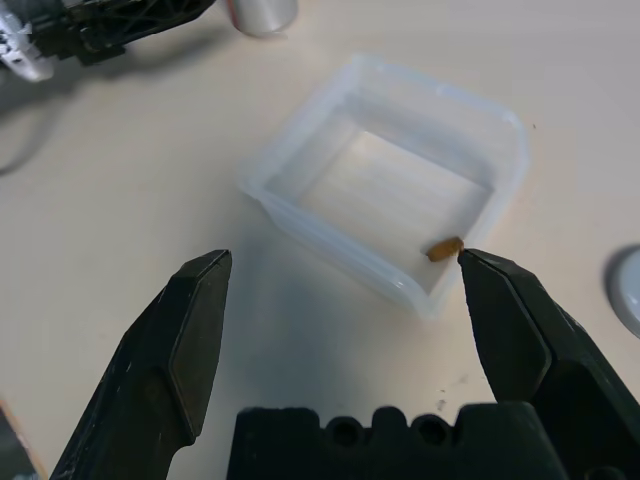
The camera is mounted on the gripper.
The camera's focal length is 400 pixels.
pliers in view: No.
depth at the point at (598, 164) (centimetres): 22
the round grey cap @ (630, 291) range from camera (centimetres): 18
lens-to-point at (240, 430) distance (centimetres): 6
